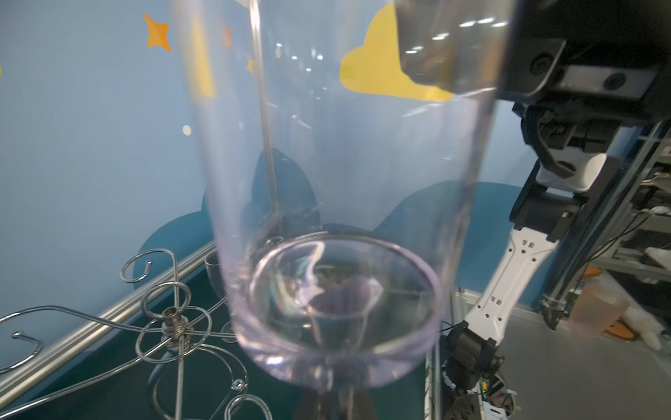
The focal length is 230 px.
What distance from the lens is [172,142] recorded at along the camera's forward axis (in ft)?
1.988

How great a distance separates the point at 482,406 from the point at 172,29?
102.9cm

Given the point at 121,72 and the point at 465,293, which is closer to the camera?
the point at 121,72

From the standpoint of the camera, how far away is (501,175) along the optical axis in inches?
23.59

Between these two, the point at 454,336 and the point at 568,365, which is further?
the point at 568,365

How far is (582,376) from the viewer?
1.776 ft

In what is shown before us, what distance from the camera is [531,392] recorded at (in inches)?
19.96

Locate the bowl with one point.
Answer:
(337, 225)

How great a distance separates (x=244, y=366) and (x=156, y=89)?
0.622m

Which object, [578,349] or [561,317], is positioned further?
[561,317]

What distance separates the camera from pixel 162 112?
0.568 metres

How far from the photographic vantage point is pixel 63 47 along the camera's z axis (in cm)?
39.9

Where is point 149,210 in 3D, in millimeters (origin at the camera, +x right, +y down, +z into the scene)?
(-451, -57, 585)

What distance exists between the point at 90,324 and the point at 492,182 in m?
0.994

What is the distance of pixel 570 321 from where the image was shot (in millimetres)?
650

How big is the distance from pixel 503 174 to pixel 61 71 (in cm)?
92.5

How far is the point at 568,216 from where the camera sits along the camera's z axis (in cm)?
35.4

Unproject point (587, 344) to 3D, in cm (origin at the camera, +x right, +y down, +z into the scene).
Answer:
(68.0, 26.5, 61.6)
